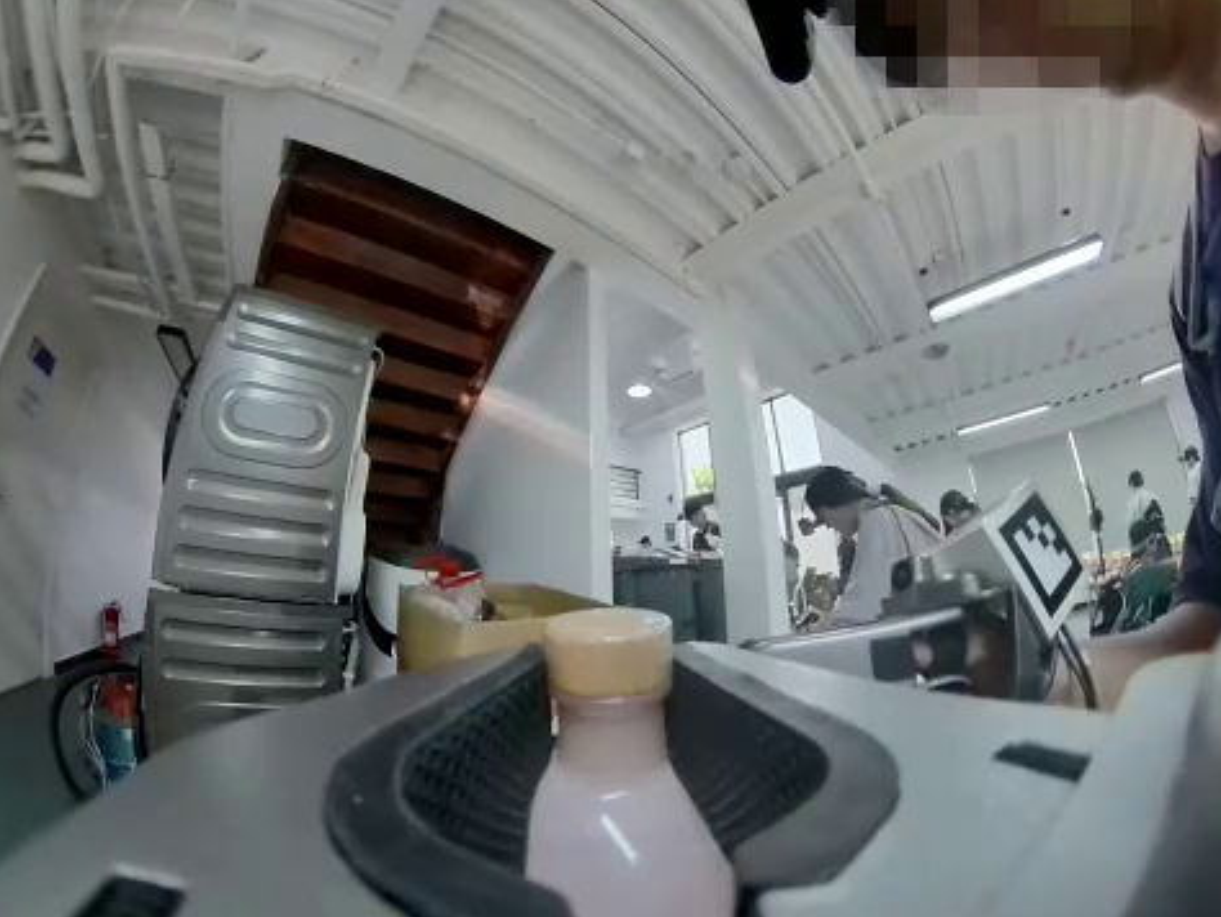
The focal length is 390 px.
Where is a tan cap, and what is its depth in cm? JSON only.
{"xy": [601, 655], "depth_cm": 9.4}
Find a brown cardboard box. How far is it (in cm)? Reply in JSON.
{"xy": [431, 640], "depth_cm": 88.2}
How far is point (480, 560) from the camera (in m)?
2.004
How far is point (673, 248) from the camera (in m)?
1.856
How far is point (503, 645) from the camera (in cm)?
84.7
